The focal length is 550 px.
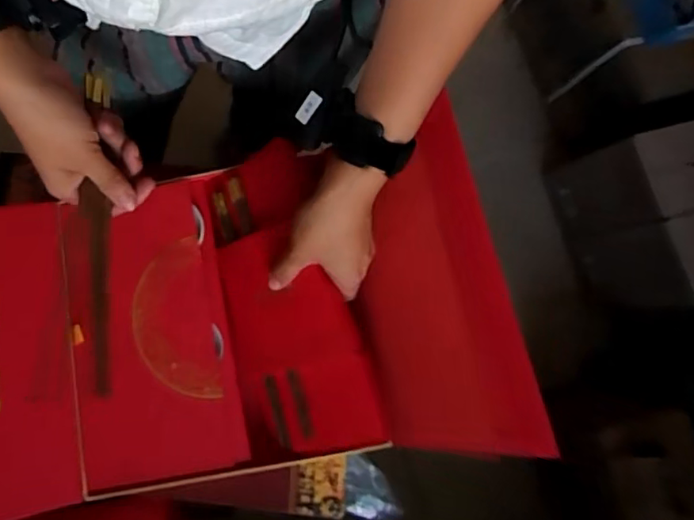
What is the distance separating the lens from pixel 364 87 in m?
0.39

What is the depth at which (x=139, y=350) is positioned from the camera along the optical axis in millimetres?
520

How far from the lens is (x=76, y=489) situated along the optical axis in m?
0.49

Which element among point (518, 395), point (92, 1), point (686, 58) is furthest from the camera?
point (686, 58)

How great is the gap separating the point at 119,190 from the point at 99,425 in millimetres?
251

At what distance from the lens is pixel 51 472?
1.604 feet

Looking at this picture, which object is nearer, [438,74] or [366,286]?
[438,74]

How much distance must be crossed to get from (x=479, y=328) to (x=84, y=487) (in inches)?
14.87

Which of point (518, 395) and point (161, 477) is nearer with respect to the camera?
point (518, 395)

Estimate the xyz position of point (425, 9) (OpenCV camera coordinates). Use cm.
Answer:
(4.8, -16.0, 34.3)

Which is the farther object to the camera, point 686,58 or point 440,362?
point 686,58

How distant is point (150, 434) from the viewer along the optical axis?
0.52 meters

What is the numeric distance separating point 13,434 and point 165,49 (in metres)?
0.37

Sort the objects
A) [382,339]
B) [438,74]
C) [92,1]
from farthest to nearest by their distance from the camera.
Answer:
[382,339] > [438,74] > [92,1]

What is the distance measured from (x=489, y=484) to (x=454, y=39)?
1.25 meters

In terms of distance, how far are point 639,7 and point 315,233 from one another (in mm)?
969

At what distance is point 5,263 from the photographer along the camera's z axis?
1.596 feet

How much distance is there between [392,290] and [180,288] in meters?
0.21

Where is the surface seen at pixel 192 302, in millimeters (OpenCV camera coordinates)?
(-154, 41, 527)

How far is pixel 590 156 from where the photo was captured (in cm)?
131.2

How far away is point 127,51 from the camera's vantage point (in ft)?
1.45

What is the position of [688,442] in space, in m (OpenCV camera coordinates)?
(0.575, 0.304, 1.166)

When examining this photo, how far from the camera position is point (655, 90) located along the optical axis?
1231 millimetres
